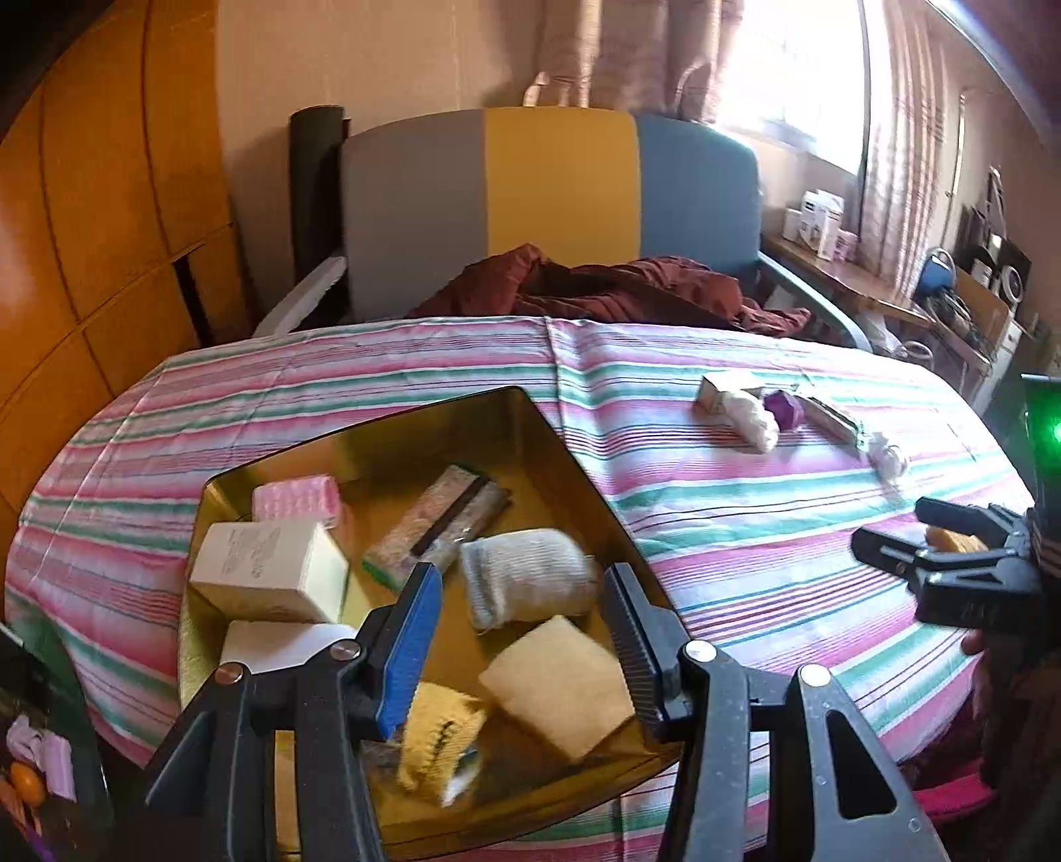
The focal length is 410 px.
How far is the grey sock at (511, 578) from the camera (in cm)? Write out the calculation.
Physical size ≈ 7.3 cm
Endpoints: (466, 586), (595, 565)
Apparent size = √((595 − 466)² + (586 − 565)²) = 131 px
Depth = focal length × physical size / apparent size = 410 × 7.3 / 131 = 22.8 cm
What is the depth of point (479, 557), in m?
0.22
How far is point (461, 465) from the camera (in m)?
0.31
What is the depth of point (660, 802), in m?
0.15
